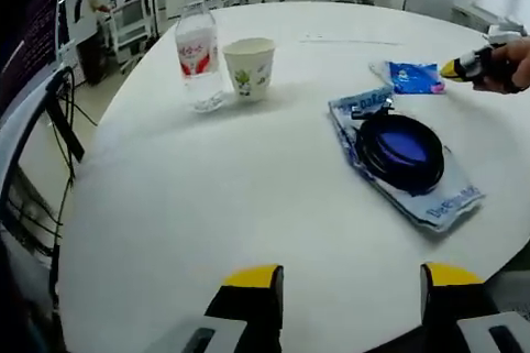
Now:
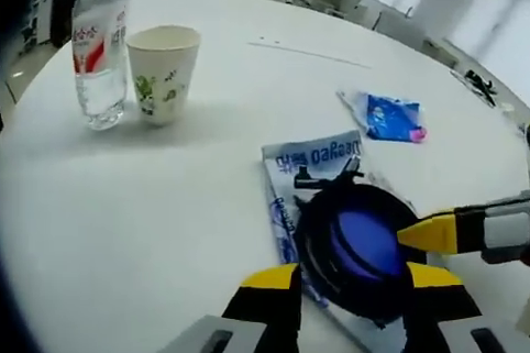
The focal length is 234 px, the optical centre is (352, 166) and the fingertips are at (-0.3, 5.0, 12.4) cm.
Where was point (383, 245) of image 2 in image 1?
[413, 146]
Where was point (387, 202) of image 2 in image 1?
[414, 124]
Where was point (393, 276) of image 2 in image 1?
[422, 162]
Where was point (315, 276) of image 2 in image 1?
[371, 167]
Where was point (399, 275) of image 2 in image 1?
[426, 161]
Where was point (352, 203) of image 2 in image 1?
[389, 125]
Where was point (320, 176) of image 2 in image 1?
[367, 111]
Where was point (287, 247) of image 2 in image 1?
[351, 153]
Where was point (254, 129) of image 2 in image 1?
[320, 95]
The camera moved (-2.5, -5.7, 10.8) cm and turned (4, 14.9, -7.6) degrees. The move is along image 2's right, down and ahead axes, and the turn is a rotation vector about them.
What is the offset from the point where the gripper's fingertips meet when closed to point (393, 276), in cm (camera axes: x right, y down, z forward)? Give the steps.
Same point in image 1: (422, 162)
Lens distortion: too large to triangulate
Depth: about 14.9 cm
Right of the camera: about 2.8 cm
Down from the camera: about 7.7 cm
Offset = (right, down, depth) - fingertips = (2.8, 7.7, 14.9) - (-0.3, 5.0, 12.4) = (3.1, 2.7, 2.5) cm
Between the fingers? no
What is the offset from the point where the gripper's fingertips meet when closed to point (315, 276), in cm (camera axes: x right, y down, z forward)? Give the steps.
Same point in image 1: (371, 167)
Lens distortion: too large to triangulate
Depth: about 13.8 cm
Right of the camera: about -2.4 cm
Down from the camera: about 7.1 cm
Offset = (right, down, depth) - fingertips = (-2.4, 7.1, 13.8) - (-0.3, 5.0, 12.4) = (-2.1, 2.1, 1.4) cm
Between the fingers? no
